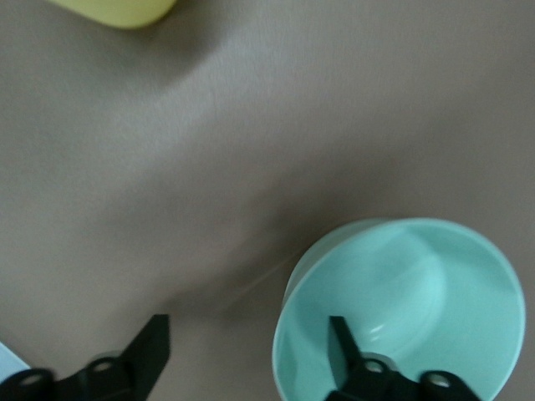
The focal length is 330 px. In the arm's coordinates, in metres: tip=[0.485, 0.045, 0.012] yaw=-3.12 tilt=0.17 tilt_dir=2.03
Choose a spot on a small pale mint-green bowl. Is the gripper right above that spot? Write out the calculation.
Small pale mint-green bowl: at (428, 296)
Spot straight below the gripper: (249, 303)
Error right in the image ≈ 0.107 m
Error up in the image ≈ -0.001 m
Image right, in the arm's axes = (cos(yaw), sin(yaw)) = (cos(-3.12), sin(-3.12)) = (-1.000, -0.022)
Image up, in the arm's axes = (-sin(yaw), cos(yaw)) = (0.022, -1.000)
Move = error right × image right + error up × image up = 0.107 × (-1.000, -0.022) + (-0.001) × (0.022, -1.000) = (-0.107, -0.001) m
Target = tip + move = (0.485, 0.045) + (-0.107, -0.001) = (0.378, 0.044) m
Length of the move = √((-0.107)² + (-0.001)²) = 0.107 m
Lined up (within 0.02 m)? 0.107 ≥ 0.02, so no
